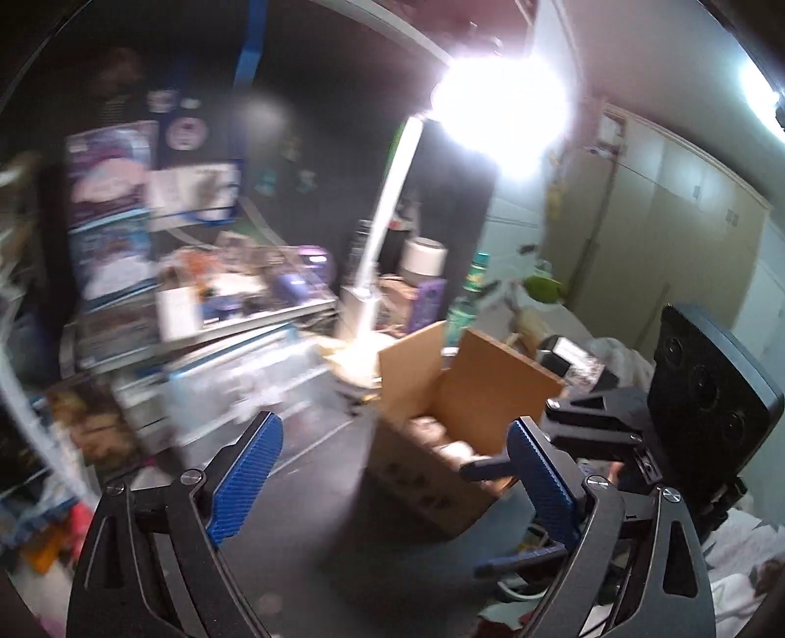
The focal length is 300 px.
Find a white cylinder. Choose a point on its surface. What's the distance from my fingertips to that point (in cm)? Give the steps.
Where the fingertips would meet: at (390, 413), depth: about 13.1 cm
White cylinder: at (425, 255), depth: about 63.3 cm
Forward = object depth - fingertip depth = 63.3 - 13.1 = 50.2 cm
Right of the fingertips: about 7.4 cm
Down from the fingertips: about -20.4 cm
Total distance = sqrt(forward^2 + right^2 + down^2) = sqrt(50.2^2 + 7.4^2 + (-20.4)^2) = 54.7 cm
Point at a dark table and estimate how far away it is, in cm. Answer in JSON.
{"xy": [314, 520], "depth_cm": 30.0}
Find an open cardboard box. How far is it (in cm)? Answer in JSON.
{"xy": [427, 393], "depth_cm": 41.4}
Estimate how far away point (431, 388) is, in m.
0.41
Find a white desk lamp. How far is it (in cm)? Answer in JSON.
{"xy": [387, 207], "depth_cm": 44.8}
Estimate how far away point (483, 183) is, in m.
0.58
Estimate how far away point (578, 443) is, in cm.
14.3
